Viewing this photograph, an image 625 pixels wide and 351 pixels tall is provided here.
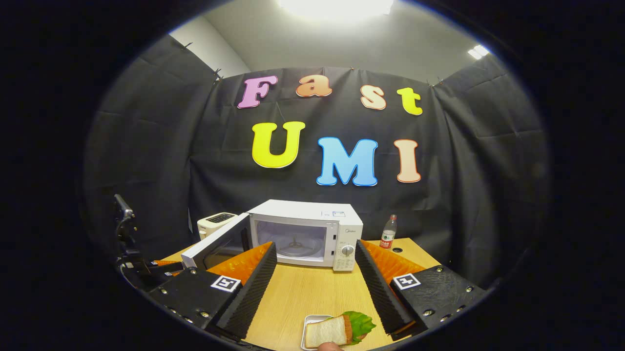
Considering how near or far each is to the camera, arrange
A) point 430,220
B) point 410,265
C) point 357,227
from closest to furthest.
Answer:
point 410,265
point 357,227
point 430,220

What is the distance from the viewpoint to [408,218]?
2.604 feet

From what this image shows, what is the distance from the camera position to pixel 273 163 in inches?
33.70

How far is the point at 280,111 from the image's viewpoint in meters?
0.870

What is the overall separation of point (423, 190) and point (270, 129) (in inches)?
40.38

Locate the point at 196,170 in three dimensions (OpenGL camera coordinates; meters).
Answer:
(-0.835, 0.063, -0.873)

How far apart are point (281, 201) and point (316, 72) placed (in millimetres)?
1010

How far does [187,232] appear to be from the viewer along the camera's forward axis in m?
0.875

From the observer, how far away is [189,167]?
2.922ft

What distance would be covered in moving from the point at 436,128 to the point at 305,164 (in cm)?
95.3

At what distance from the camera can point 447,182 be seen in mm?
745

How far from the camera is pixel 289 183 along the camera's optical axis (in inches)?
33.68

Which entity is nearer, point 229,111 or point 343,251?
point 343,251

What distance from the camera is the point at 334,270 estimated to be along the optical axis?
0.483m

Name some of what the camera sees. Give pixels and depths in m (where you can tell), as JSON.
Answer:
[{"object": "sandwich", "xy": [335, 330]}, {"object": "microwave", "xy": [307, 231], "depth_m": 0.591}]

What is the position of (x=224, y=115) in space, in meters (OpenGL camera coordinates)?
(-0.623, 0.501, -0.875)

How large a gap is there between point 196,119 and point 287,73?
0.791 metres

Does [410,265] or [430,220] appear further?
[430,220]
